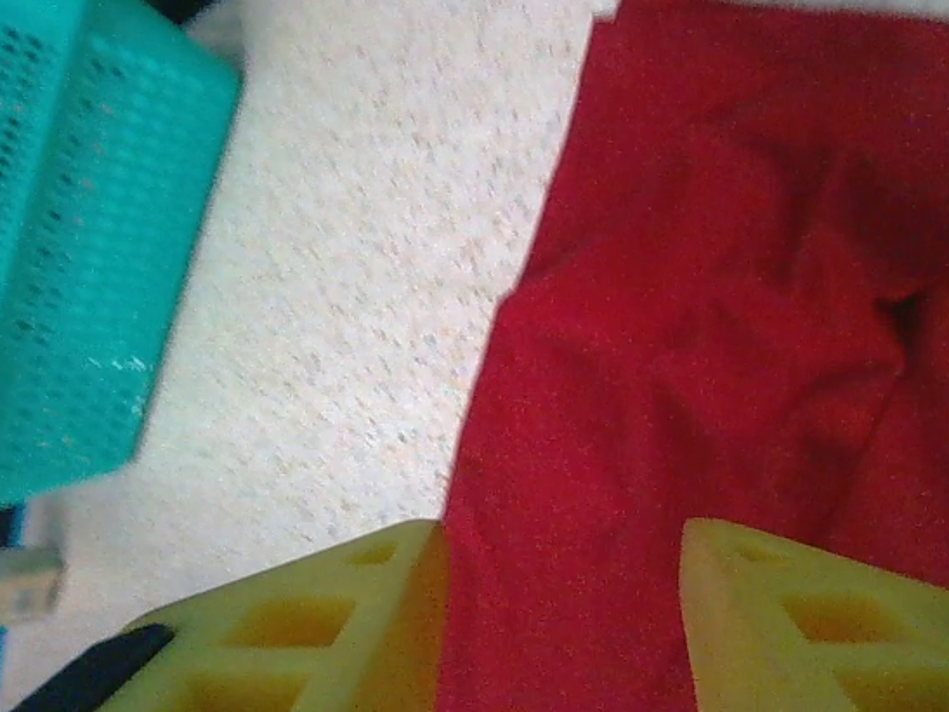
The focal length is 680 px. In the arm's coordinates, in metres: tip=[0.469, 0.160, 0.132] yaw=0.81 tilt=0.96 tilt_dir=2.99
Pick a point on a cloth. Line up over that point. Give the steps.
Cloth: pixel (802, 313)
Spot straight below the gripper: (823, 525)
Offset right in the image ≈ 0.003 m
Offset up in the image ≈ 0.054 m
Image right, in the arm's axes = (cos(yaw), sin(yaw)) = (cos(0.81), sin(0.81)) = (0.689, 0.724)
Image up, in the arm's axes = (-sin(yaw), cos(yaw)) = (-0.724, 0.689)
Move = offset right × image right + offset up × image up = 0.003 × (0.689, 0.724) + 0.054 × (-0.724, 0.689) = (-0.037, 0.039) m
Goal = tip + move = (0.469, 0.160) + (-0.037, 0.039) = (0.432, 0.199) m
Length of the move = √((-0.037)² + 0.039²) = 0.054 m
Lined up before the move (within 0.02 m)? 0.054 ≥ 0.02, so no
